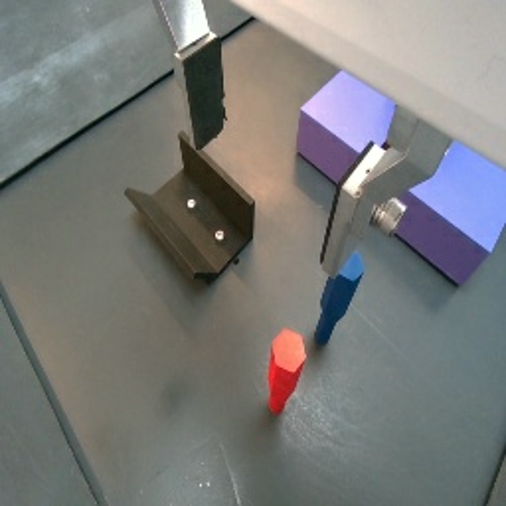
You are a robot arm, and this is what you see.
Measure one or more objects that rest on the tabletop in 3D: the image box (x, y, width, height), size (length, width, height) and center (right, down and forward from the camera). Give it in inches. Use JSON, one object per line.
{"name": "red hexagonal peg", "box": [269, 328, 37, 87], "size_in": [0.9, 0.8, 3.9], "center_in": [0.9, 3.0, 9.4]}
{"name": "black metal bracket", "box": [125, 132, 130, 149], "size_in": [4.7, 3.4, 1.8], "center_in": [-2.8, -1.3, 13.5]}

